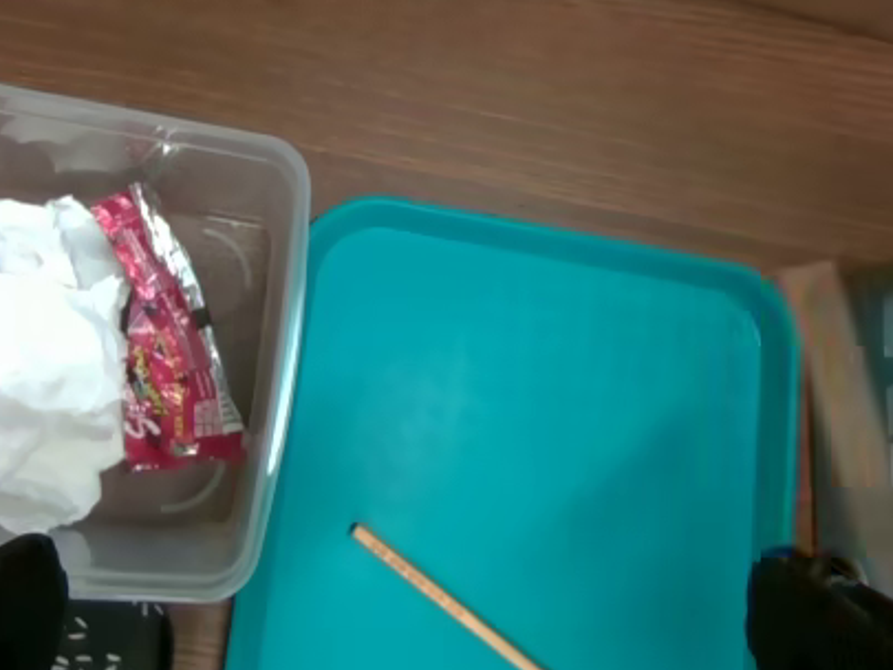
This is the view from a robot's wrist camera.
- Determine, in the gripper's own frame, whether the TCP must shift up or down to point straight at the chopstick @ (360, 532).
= down
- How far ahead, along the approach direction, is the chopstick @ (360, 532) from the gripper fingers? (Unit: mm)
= 216
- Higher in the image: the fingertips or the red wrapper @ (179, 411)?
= the red wrapper @ (179, 411)
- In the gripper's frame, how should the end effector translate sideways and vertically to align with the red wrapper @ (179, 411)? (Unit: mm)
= left by 112, down by 121
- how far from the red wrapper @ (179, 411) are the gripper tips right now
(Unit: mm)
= 278
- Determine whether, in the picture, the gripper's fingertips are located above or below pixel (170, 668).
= above
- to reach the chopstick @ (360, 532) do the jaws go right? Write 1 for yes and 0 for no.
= 0
